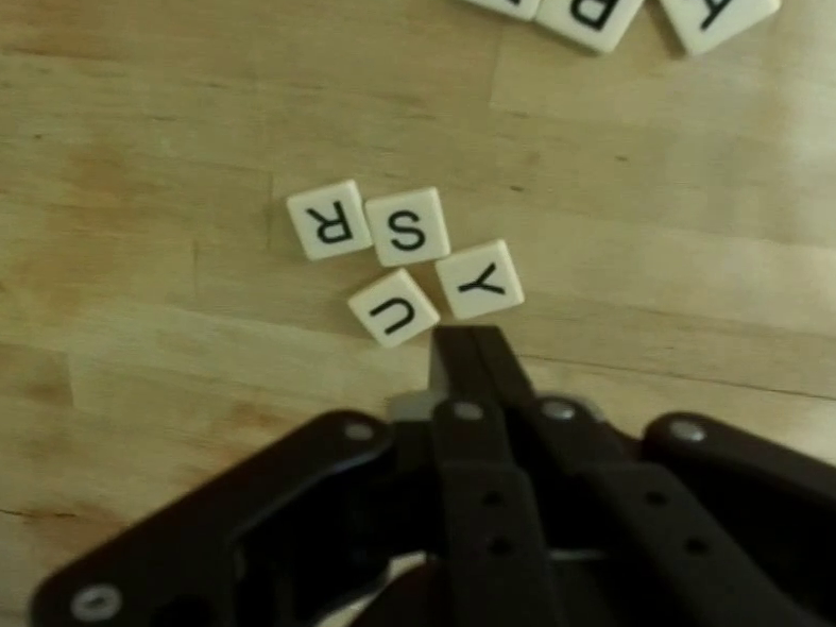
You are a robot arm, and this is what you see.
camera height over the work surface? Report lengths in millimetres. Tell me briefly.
The lens's height over the work surface is 185 mm.
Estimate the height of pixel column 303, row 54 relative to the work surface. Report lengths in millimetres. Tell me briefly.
Relative to the work surface, the height of pixel column 303, row 54 is 0 mm.
